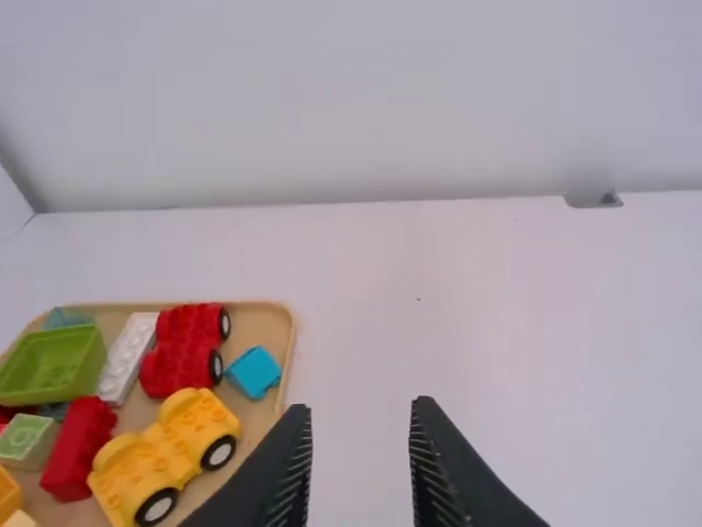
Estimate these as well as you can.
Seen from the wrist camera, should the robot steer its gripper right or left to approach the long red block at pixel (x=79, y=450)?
left
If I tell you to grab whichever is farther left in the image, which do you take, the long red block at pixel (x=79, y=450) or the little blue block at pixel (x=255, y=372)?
the long red block
